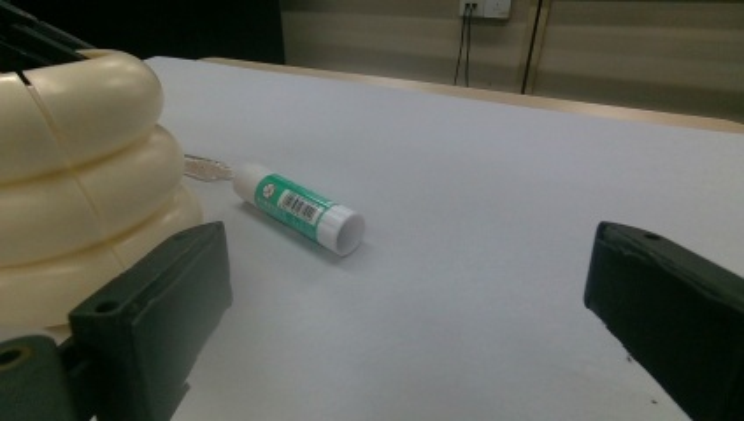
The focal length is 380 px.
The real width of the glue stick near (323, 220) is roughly 0.9 inches.
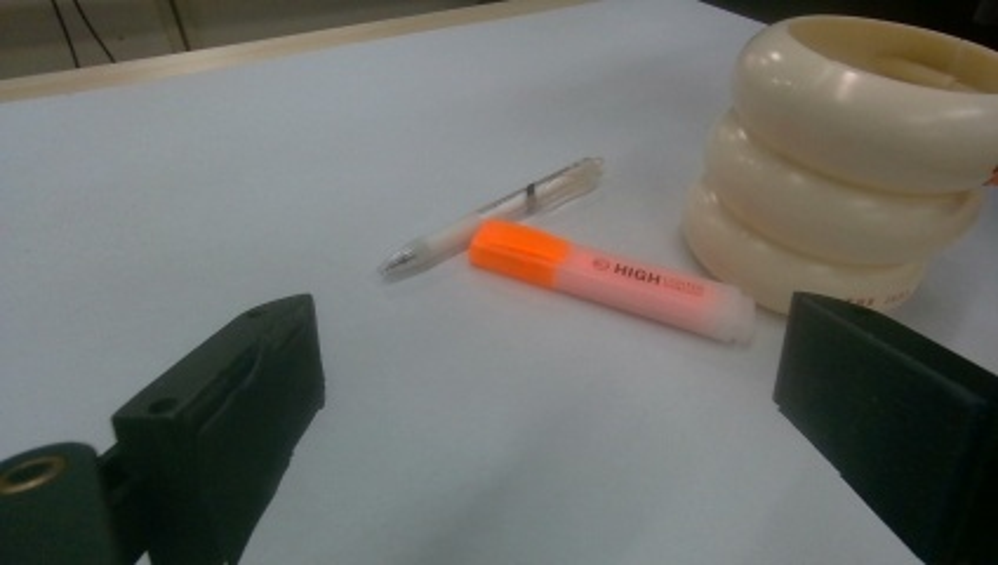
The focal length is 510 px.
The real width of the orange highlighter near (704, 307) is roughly 0.8 inches.
